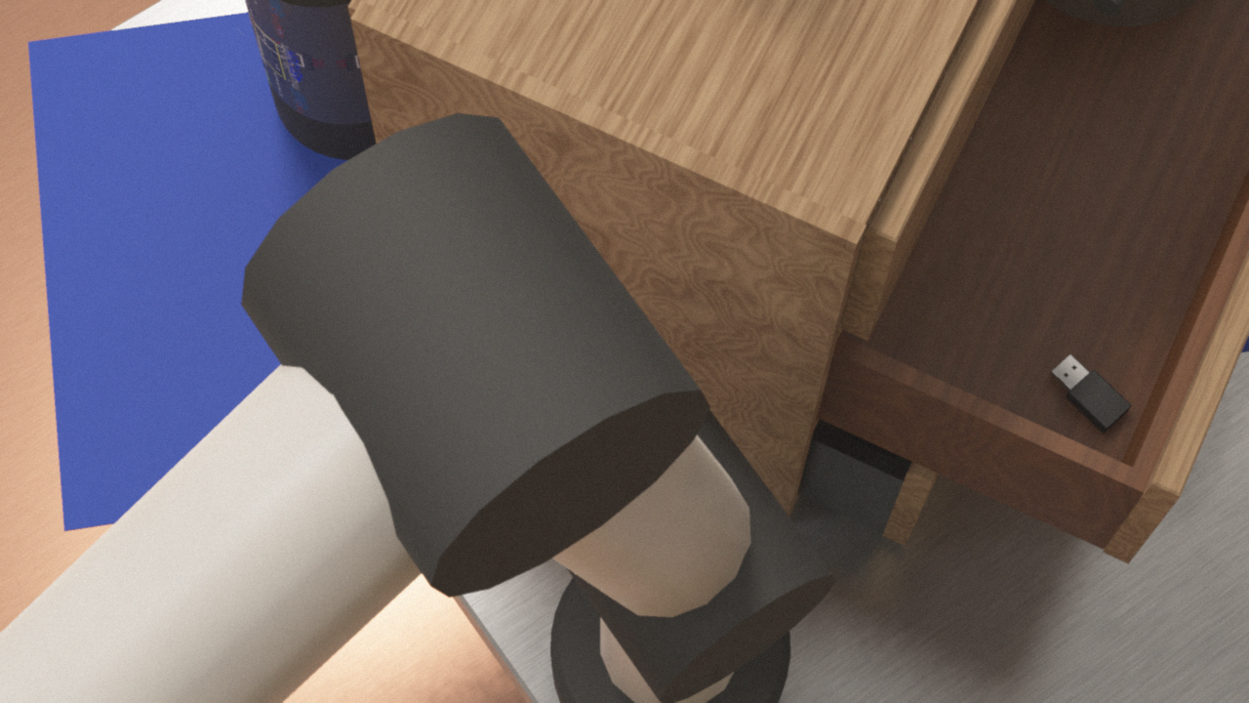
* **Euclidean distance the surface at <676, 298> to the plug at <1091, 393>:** 20.4 centimetres
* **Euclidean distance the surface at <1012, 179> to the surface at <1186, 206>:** 8.0 centimetres
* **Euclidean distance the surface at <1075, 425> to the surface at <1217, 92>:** 18.4 centimetres
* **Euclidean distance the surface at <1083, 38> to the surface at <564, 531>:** 56.0 centimetres
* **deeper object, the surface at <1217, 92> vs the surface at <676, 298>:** the surface at <1217, 92>
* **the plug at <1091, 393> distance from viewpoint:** 98.4 centimetres
